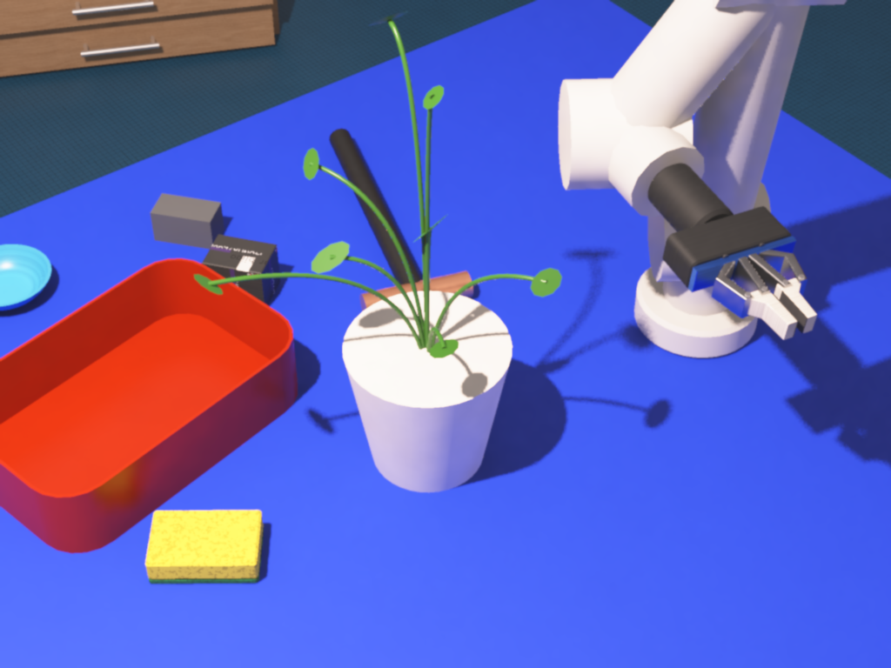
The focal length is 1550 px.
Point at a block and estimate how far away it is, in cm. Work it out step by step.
Position in the image: (186, 221)
Opposite edges: (150, 215), (223, 227)
Size in pixels = √((223 - 150)² + (227 - 215)²) = 74 px
Actual size ≈ 7.6 cm
Depth = focal length · actual size / size in pixels = 1550 · 7.6 / 74 = 159.2 cm
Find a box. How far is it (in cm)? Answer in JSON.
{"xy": [245, 262], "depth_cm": 152.3}
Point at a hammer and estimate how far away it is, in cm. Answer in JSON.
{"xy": [391, 255], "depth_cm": 157.6}
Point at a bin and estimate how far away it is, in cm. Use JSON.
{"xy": [135, 398], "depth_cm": 145.2}
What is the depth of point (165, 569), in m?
1.283
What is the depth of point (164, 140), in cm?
284.6
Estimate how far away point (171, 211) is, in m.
1.603
